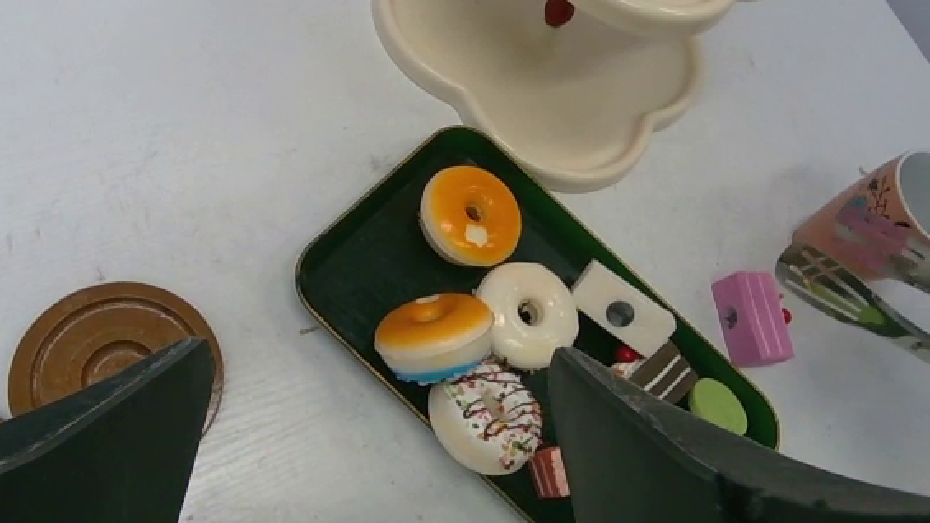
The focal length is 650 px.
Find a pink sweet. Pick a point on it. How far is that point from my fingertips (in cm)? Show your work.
Where the fingertips would meet: pixel (378, 358), depth ≈ 14.9 cm
Pink sweet: pixel (756, 334), depth ≈ 45.4 cm
Forward = object depth − fingertip depth = 45.4 − 14.9 = 30.5 cm
Right of the fingertips ≈ 25.7 cm
Down from the fingertips ≈ 1.9 cm
Distance = √(forward² + right² + down²) = √(30.5² + 25.7² + 1.9²) = 39.9 cm
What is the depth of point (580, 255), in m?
0.457
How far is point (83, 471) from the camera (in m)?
0.091
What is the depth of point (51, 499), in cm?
8.3
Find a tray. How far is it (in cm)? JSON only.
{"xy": [372, 260], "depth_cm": 41.9}
